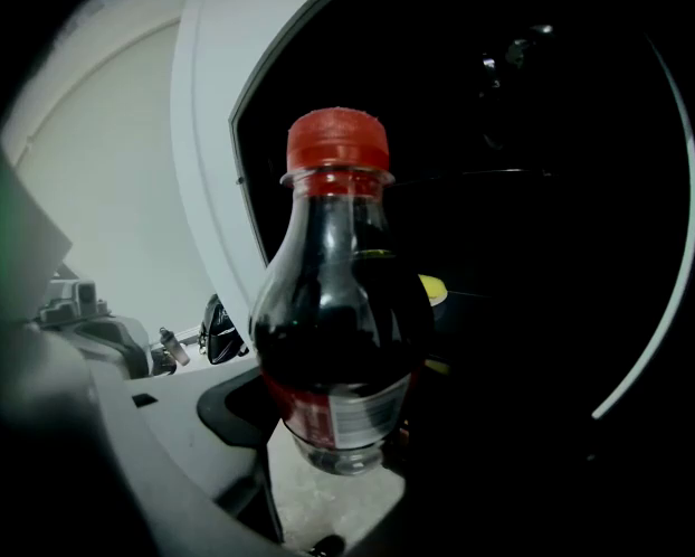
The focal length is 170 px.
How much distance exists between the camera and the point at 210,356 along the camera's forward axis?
614 mm

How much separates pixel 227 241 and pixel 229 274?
0.128 metres

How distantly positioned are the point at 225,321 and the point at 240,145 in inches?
29.47

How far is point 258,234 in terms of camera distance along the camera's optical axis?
0.218 meters

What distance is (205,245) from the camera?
51.1 centimetres

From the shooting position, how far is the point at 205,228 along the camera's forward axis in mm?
494

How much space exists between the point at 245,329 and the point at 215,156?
0.690 m

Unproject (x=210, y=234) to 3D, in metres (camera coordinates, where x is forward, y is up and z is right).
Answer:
(0.507, 0.158, -0.498)

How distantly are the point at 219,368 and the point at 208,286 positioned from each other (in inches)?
17.11

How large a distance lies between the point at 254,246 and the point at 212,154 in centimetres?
37.5

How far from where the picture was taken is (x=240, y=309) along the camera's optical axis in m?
0.626

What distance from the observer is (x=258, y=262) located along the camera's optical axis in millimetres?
597

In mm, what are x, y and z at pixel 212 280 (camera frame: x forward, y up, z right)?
(556, -8, -521)

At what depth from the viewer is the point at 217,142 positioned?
40.9 cm

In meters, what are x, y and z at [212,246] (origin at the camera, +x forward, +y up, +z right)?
(0.522, 0.115, -0.495)

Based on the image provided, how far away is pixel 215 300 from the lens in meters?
0.708

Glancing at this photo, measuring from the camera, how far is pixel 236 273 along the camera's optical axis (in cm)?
58.1

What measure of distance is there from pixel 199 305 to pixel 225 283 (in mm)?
440
